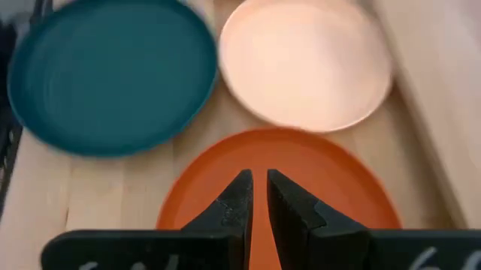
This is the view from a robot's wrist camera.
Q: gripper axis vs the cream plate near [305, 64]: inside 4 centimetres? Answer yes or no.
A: No.
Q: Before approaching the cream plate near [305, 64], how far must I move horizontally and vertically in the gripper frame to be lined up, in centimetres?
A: Shift 6.1 centimetres to the right and 3.7 centimetres up.
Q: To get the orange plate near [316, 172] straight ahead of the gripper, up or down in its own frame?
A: Move the gripper down.
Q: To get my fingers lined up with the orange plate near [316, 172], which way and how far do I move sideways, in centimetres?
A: About 6.0 centimetres to the right.
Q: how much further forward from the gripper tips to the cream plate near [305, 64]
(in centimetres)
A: About 17.7 centimetres, forward only.
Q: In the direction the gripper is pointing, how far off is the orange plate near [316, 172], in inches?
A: 4.0 inches ahead.
